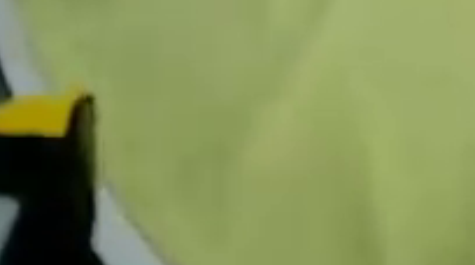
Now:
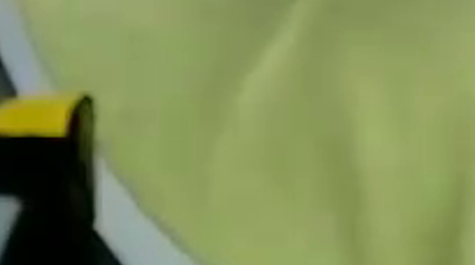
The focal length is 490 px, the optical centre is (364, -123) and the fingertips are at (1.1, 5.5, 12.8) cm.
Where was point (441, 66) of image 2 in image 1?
[460, 104]
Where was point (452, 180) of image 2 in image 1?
[473, 225]
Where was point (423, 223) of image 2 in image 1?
[443, 262]
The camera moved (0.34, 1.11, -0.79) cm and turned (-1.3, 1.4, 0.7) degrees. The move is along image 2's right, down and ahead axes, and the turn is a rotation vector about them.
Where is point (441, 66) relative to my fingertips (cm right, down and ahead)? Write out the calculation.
Same point in image 1: (460, 104)
Lens distortion: too large to triangulate
Depth ≈ 20.0 cm
Right of the camera ≈ 3.3 cm
Down from the camera ≈ 8.2 cm
From the fingertips = (right, down, depth) − fingertips = (3.3, 8.2, 20.0) − (1.1, 5.5, 12.8) = (2.2, 2.7, 7.2) cm
Between the fingers? no
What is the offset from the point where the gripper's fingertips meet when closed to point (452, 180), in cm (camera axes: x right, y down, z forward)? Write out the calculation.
Same point in image 1: (473, 225)
Lens distortion: too large to triangulate
Depth ≈ 15.7 cm
Right of the camera ≈ 3.3 cm
Down from the camera ≈ 11.4 cm
From the fingertips = (right, down, depth) − fingertips = (3.3, 11.4, 15.7) − (1.1, 5.5, 12.8) = (2.2, 5.9, 2.9) cm
Between the fingers? no
